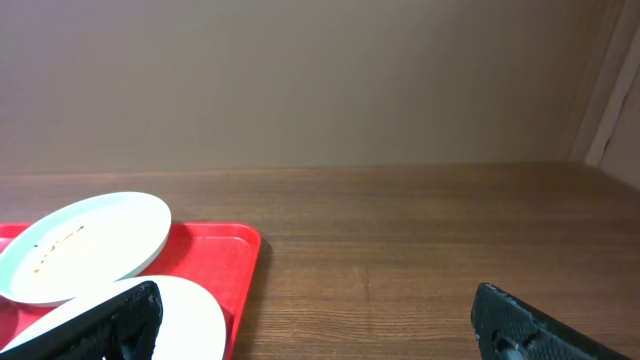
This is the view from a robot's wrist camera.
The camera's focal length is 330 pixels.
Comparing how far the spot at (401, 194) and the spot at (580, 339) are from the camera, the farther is the spot at (401, 194).
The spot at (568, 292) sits 33.1 cm from the camera.
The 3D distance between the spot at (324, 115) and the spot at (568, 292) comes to 42.1 cm.
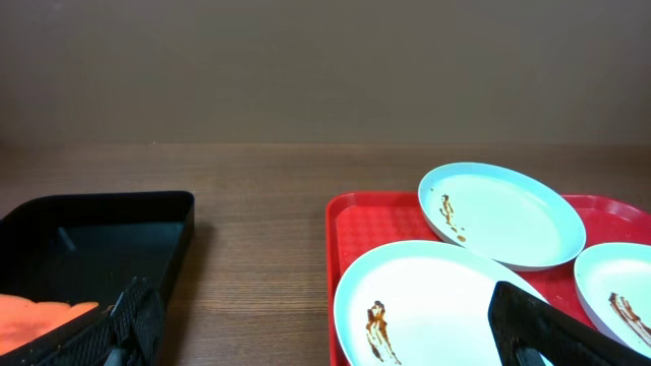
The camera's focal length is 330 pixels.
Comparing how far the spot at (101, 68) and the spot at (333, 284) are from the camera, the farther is the spot at (101, 68).
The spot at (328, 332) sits 27.8 cm from the camera.
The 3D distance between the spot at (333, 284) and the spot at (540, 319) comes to 25.3 cm.
